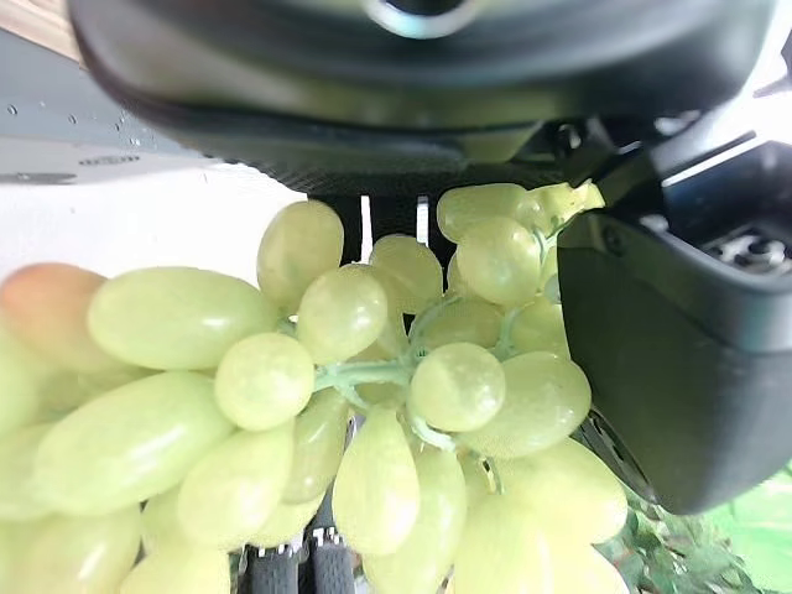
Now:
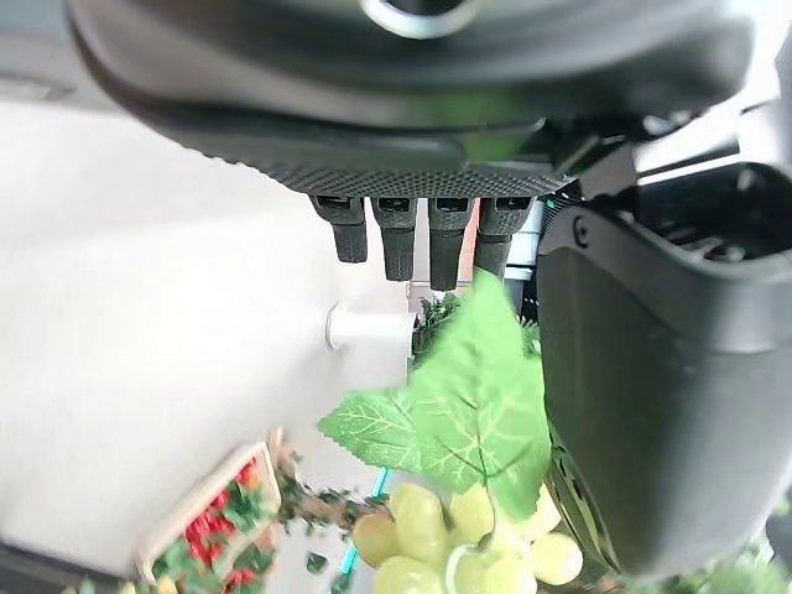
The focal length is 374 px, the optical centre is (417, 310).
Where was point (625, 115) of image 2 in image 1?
on the gripper
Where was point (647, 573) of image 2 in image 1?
on the gripper
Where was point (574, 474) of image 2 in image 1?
on the gripper
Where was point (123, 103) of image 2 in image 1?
on the gripper
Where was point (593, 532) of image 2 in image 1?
on the gripper
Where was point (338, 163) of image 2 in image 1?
on the gripper
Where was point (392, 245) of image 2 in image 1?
moved
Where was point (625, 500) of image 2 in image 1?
on the gripper
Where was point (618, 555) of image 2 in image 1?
on the gripper
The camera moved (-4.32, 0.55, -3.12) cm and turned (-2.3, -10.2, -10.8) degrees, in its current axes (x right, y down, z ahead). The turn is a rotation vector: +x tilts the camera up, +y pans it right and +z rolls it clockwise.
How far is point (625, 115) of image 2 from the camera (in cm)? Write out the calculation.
In image 1: it moves with the camera, so can't triangulate
Estimated depth ≈ 4.9 cm
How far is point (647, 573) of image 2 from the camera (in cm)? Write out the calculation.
In image 1: it moves with the camera, so can't triangulate
Estimated depth ≈ 7.3 cm
